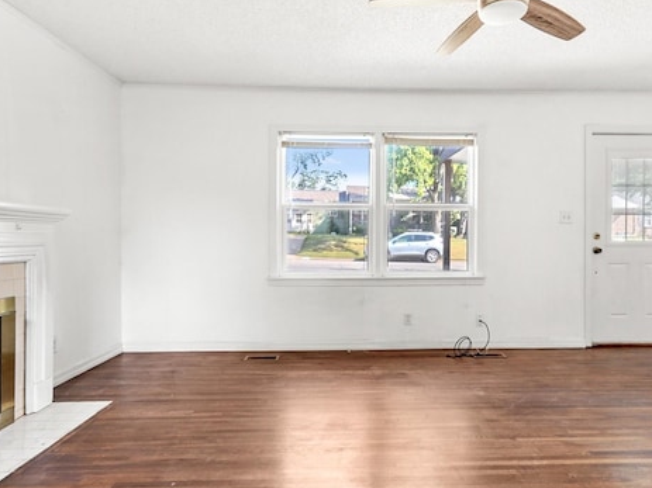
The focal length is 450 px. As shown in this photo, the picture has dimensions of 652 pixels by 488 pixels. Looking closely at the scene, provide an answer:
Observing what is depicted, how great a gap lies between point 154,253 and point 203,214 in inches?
23.2

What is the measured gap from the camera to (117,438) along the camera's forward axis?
2.55m

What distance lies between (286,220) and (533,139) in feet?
8.29

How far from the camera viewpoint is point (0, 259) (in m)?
2.68

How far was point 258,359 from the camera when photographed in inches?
160

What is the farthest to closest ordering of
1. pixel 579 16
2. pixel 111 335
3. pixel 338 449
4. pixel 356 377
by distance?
pixel 111 335 → pixel 356 377 → pixel 579 16 → pixel 338 449

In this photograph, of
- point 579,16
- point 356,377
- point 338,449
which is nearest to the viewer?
point 338,449

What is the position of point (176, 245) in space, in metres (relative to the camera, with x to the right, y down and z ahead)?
(-1.39, 0.01, 4.36)

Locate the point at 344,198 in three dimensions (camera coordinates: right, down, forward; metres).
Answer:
(0.19, -0.44, 4.36)

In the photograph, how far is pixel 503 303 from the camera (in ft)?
13.9

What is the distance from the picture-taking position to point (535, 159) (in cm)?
422

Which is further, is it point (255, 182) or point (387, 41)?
point (255, 182)

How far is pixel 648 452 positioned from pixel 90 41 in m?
4.40

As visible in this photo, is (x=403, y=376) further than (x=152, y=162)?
No

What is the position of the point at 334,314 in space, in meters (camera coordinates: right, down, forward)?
(0.09, 0.67, 4.32)

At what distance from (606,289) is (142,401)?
13.6 feet

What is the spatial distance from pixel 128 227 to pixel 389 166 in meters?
2.53

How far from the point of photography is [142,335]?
14.4ft

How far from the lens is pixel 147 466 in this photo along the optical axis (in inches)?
87.4

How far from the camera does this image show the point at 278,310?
434cm

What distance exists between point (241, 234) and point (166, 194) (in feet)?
2.57

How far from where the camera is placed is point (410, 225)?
436 cm

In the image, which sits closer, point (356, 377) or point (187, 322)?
point (356, 377)
